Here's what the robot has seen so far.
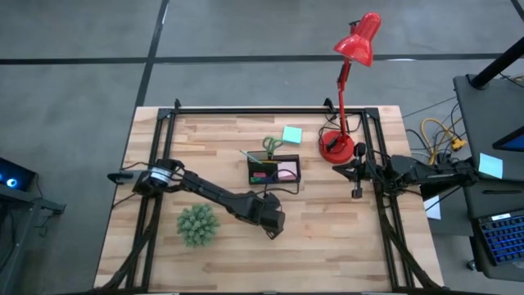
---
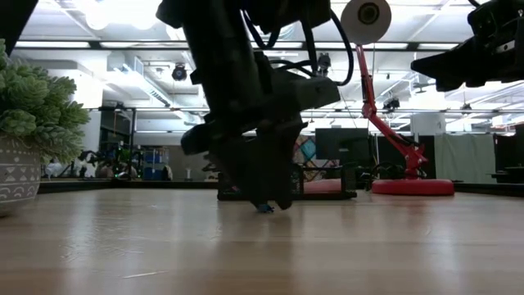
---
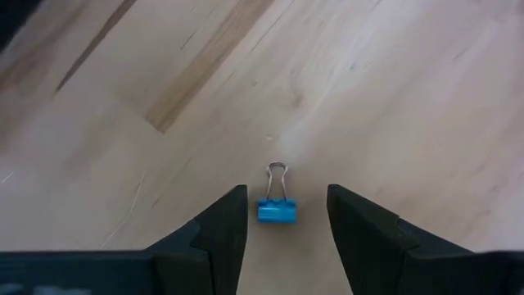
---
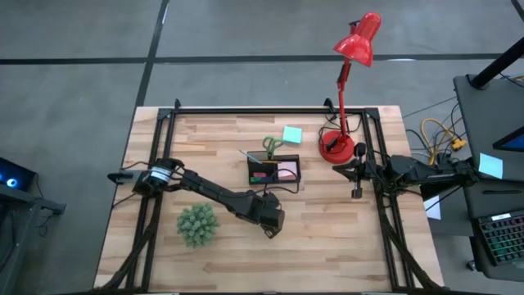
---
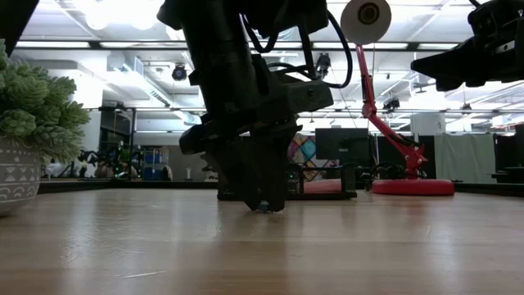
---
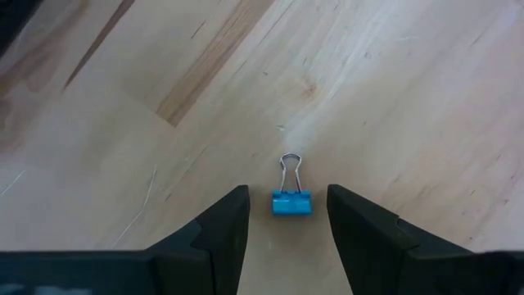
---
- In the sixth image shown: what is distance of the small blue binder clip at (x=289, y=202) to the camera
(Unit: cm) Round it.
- About 11 cm.
